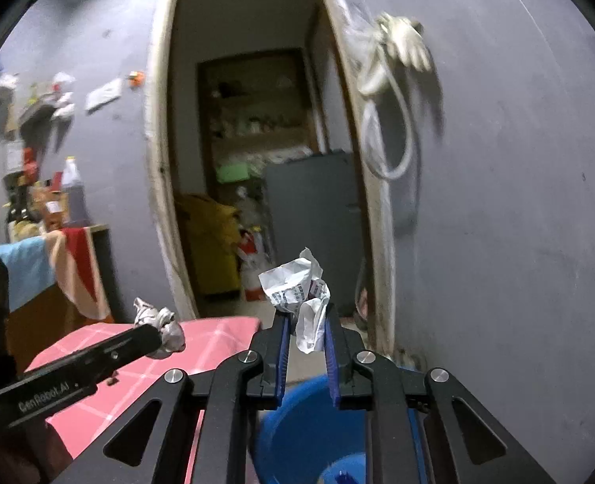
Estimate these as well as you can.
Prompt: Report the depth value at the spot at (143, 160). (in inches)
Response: Around 25.6 in.

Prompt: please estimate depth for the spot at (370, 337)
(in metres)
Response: Around 0.965 m.

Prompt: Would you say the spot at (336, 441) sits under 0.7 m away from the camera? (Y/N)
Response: Y.

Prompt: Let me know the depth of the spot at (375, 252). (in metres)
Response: Around 0.833 m.

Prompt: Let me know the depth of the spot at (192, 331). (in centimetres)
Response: Around 39.6 cm.

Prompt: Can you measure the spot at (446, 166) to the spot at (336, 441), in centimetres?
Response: Around 70.8 cm.

